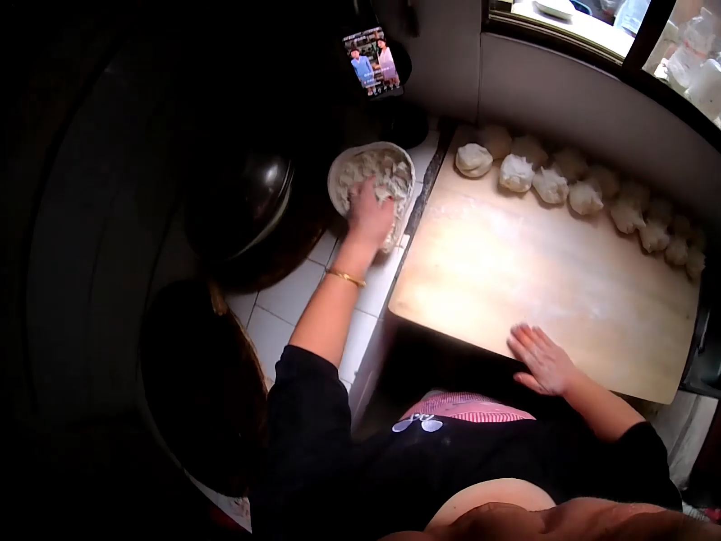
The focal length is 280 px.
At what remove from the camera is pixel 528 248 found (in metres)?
0.480

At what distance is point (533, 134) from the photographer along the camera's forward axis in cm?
47.6

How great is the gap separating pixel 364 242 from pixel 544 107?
1.873 ft

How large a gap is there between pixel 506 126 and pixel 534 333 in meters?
0.455

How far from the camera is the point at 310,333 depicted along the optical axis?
35.6 cm

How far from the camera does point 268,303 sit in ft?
2.110

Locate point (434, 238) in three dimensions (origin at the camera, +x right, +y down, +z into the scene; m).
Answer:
(0.148, -0.065, 0.542)

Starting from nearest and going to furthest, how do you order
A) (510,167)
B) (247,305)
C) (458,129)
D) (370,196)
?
(370,196)
(510,167)
(458,129)
(247,305)

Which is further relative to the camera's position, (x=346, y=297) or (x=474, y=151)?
(x=474, y=151)

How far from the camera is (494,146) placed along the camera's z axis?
0.515 meters

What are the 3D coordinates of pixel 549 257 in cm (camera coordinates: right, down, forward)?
(37.5, -2.7, 46.2)

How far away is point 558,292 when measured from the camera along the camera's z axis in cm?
44.5

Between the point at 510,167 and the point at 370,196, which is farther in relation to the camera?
the point at 510,167

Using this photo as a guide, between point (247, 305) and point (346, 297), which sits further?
point (247, 305)

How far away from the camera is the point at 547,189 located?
45.3 cm

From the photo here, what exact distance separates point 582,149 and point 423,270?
18.40 inches

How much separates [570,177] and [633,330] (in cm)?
38.3

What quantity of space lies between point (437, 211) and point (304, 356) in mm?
390

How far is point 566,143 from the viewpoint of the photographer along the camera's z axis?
441 millimetres

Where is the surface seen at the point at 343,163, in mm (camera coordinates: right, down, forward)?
(-39, -213, 527)

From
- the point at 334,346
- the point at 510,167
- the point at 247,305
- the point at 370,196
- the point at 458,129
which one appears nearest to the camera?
the point at 334,346

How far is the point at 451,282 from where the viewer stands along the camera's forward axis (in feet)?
1.689

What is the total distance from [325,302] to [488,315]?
31.6cm
